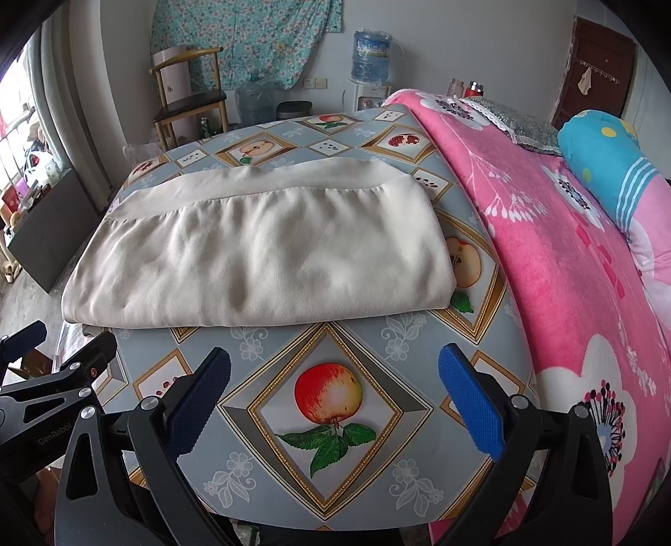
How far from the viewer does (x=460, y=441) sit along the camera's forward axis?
17.2cm

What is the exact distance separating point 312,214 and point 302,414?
20.6cm

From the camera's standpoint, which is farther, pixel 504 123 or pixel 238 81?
pixel 238 81

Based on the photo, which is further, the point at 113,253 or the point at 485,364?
the point at 113,253

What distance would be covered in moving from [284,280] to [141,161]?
5.284ft

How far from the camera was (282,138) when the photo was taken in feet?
1.610

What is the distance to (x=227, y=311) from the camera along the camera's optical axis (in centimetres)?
21.5

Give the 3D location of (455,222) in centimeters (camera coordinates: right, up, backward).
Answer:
(16.2, 7.1, -30.9)

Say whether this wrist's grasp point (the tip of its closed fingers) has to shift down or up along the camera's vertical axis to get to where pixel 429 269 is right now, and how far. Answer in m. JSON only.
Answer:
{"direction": "up", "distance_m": 0.043}

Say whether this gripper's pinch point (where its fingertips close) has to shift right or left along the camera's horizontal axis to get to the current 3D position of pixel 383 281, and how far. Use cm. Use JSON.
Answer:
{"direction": "right", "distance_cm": 4.6}

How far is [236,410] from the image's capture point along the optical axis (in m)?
0.189

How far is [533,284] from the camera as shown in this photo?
0.262m

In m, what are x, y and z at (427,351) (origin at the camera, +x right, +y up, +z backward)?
(0.091, -0.071, -0.227)

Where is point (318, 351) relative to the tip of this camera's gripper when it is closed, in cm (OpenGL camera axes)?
(-1.4, -3.1, -9.9)

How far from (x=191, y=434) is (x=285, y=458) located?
13.7cm

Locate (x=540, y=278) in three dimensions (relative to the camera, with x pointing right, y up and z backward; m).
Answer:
(0.272, -0.002, -0.258)

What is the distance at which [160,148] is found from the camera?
3.807ft

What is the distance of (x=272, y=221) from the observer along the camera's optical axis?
27.2 cm

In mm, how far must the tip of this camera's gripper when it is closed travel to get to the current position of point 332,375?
98

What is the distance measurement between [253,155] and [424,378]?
46.5 cm

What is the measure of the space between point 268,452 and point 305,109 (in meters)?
1.774

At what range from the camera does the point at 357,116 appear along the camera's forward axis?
57.5 centimetres

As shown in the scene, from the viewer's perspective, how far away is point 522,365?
200 mm

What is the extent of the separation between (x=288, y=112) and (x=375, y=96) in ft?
2.135

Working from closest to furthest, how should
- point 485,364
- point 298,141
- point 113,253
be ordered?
1. point 485,364
2. point 113,253
3. point 298,141

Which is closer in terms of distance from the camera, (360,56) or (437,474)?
(437,474)

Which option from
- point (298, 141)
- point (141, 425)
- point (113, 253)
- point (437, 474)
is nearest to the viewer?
point (141, 425)
